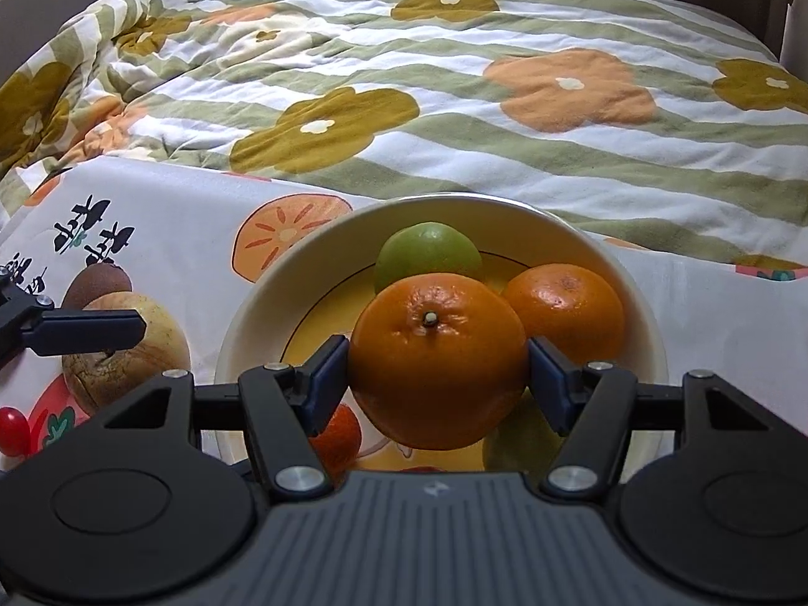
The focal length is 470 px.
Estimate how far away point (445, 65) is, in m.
0.78
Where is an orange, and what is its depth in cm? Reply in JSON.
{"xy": [436, 352], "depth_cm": 11.9}
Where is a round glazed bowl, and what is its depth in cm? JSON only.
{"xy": [311, 296], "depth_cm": 24.1}
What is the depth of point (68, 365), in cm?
16.8
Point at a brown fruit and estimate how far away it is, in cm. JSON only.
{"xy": [101, 279], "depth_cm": 24.0}
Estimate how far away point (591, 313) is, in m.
0.18
